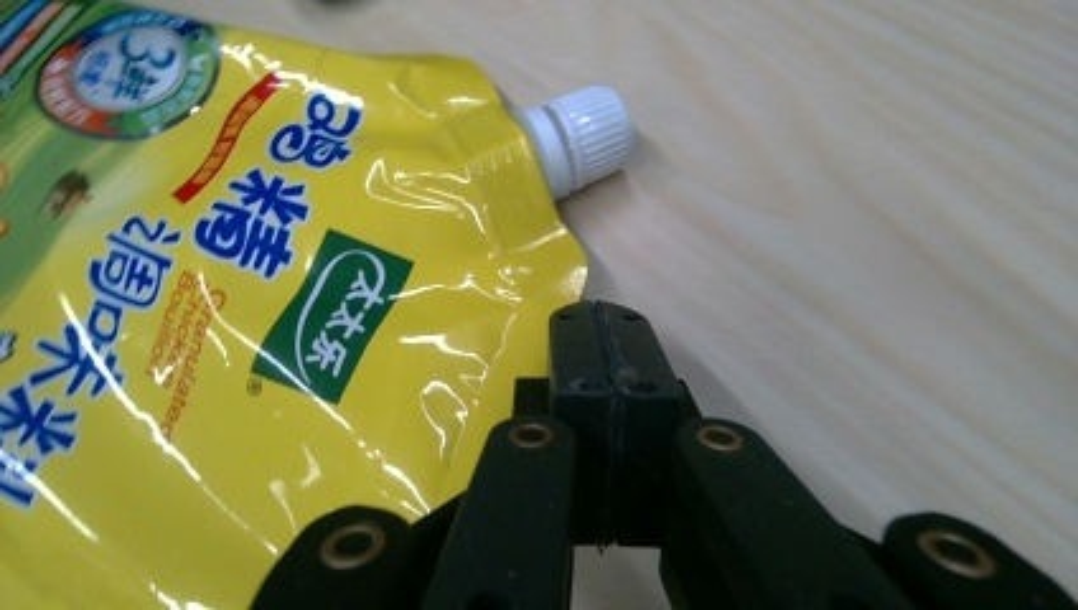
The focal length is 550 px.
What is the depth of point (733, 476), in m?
0.062
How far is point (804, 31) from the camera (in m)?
0.141
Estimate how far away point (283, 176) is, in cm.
11.8
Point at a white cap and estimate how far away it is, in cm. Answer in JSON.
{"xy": [578, 125], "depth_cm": 12.1}
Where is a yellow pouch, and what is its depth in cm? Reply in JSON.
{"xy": [293, 260], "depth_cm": 9.1}
